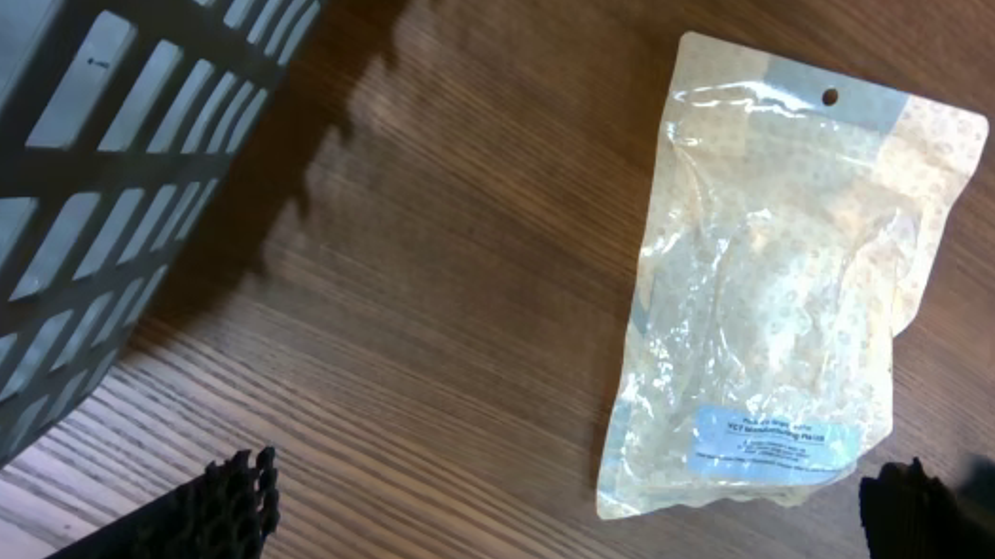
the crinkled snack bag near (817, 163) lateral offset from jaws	right 11.9 cm
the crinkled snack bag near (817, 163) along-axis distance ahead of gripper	21.2 cm
